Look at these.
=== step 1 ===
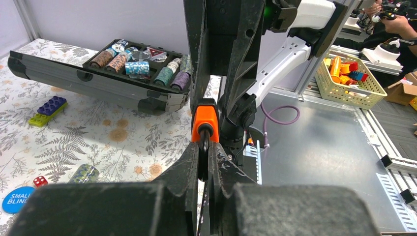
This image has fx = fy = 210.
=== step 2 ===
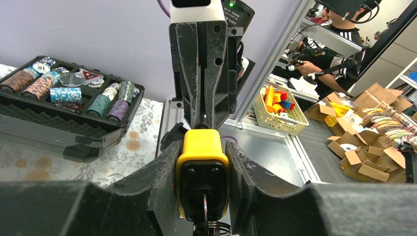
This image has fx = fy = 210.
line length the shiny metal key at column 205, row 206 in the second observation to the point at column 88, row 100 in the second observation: 24.1 in.
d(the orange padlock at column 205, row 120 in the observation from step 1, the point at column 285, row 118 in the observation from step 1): 23.8 in.
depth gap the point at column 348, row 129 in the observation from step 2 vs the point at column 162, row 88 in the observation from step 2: 75.4 in.
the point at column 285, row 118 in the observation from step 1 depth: 27.4 in.
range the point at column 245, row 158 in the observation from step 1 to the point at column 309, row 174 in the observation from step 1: 6.8 in.
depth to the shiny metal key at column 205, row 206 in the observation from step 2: 4.0 in.
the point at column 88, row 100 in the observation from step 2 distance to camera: 23.6 in.
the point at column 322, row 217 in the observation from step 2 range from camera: 1.3 in.
